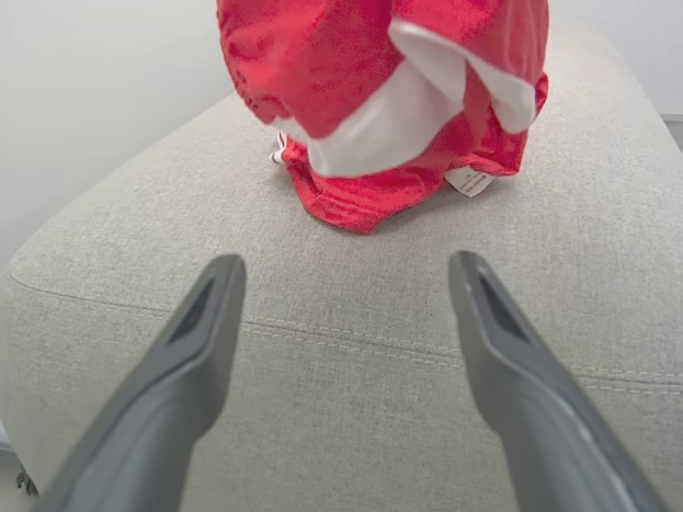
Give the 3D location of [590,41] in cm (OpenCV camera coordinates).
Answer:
(37.8, -32.7, 78.1)

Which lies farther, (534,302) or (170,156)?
(170,156)

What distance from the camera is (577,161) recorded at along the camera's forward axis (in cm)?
39.9

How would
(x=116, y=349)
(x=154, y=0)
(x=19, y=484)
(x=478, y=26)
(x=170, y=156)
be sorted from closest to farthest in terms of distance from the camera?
(x=478, y=26)
(x=116, y=349)
(x=170, y=156)
(x=19, y=484)
(x=154, y=0)

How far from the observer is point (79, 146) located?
32.07 inches

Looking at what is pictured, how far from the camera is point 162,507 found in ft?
0.233

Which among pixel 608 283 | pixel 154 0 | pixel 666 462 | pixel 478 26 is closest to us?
pixel 478 26

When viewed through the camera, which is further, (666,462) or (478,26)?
(666,462)

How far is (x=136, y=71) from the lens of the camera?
90.8cm

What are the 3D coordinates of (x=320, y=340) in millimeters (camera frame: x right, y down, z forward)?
(-11, 48, 309)

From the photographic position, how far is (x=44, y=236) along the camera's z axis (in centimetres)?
41.9

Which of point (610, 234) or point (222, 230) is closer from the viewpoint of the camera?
point (610, 234)

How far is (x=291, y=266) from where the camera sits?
0.337 meters

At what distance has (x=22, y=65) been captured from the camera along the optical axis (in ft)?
2.288

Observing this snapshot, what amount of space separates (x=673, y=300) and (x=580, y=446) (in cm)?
27.1

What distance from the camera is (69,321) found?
362 millimetres

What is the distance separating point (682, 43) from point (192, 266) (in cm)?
125.7

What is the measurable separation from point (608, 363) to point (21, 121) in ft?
2.464

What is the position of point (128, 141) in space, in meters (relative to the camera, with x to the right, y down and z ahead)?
(-0.361, -0.195, 0.916)

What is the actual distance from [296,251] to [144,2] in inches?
30.32

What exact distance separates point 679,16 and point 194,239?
122.3 centimetres

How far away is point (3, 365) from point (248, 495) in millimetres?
203

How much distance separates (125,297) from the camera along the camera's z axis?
13.89 inches
